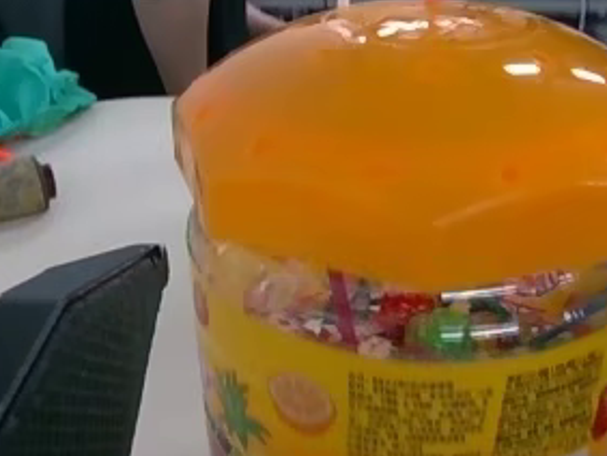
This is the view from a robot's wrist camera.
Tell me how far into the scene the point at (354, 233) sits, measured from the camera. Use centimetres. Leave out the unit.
17.4
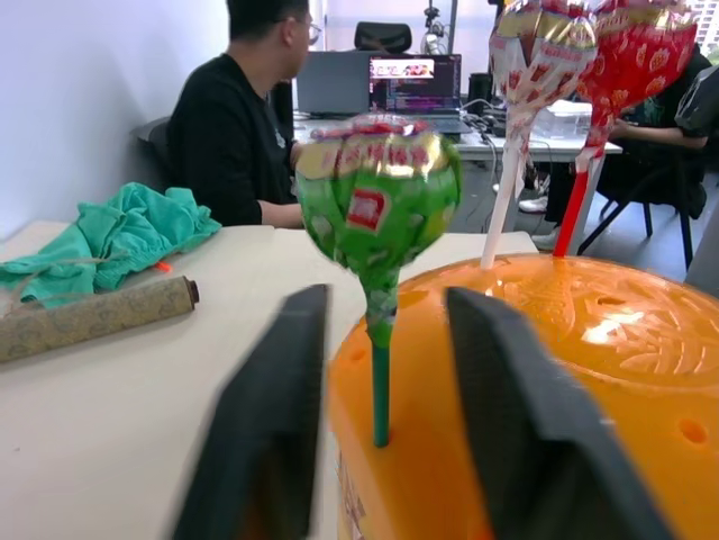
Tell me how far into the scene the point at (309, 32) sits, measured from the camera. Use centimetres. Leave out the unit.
94.5
